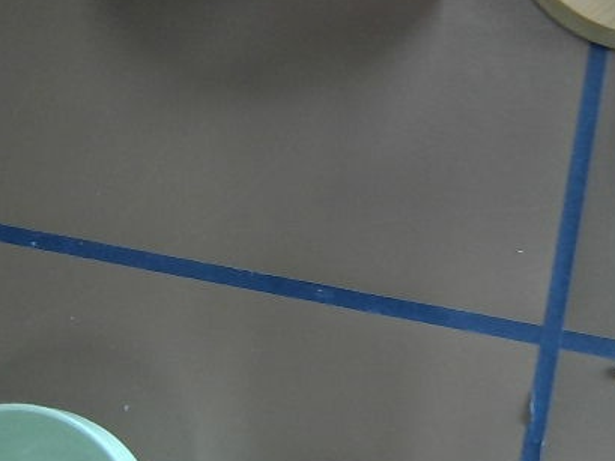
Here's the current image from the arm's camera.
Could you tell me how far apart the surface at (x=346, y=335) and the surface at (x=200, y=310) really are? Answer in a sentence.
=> The distance is about 8.1 centimetres.
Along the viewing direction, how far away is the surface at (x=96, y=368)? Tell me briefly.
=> Approximately 39.1 centimetres.
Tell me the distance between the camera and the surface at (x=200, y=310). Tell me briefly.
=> Depth: 38.4 centimetres.
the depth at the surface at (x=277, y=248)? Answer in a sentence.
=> It's about 38.0 centimetres away.
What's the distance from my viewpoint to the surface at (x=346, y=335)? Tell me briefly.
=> 36.7 centimetres, roughly.
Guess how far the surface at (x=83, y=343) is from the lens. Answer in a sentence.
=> I'd say 39.4 centimetres.
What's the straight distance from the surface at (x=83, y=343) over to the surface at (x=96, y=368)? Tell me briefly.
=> Close to 1.6 centimetres.
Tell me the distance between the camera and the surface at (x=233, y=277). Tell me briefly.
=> 38.3 centimetres, roughly.
